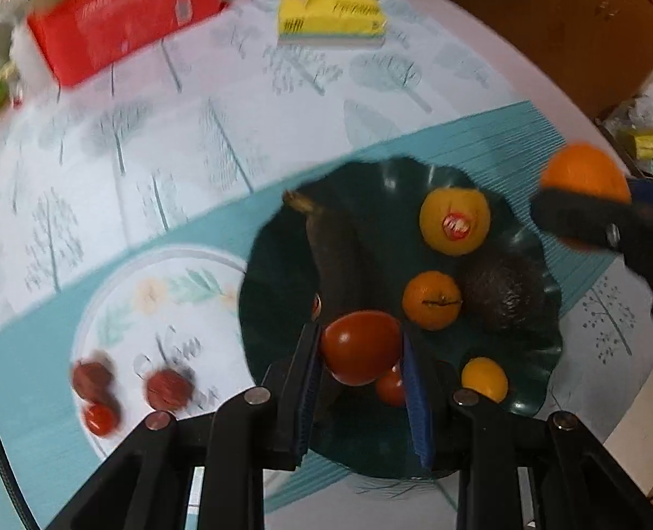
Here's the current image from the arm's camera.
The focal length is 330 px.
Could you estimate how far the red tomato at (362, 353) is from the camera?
0.104 m
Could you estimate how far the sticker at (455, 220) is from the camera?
0.207 m
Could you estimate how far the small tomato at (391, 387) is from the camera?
0.186 m
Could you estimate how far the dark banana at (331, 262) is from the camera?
0.211 m
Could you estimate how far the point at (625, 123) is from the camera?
0.945 m
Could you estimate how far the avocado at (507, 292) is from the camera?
0.184 m
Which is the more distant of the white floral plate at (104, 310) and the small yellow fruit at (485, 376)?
The white floral plate
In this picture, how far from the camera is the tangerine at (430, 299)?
0.197 m
